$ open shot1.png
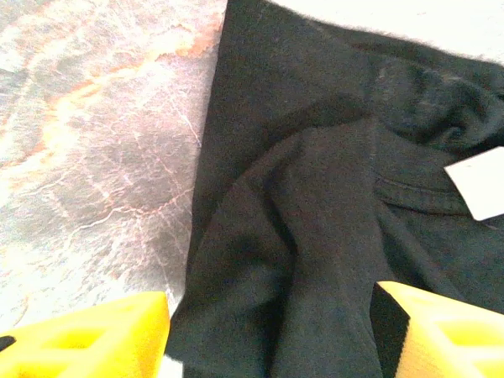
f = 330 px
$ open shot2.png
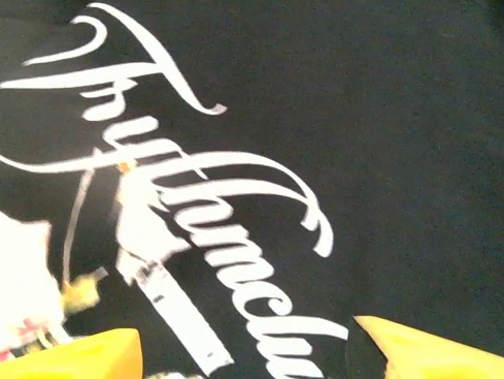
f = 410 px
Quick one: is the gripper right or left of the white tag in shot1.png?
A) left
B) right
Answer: A
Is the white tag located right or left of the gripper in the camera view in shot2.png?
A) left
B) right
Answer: A
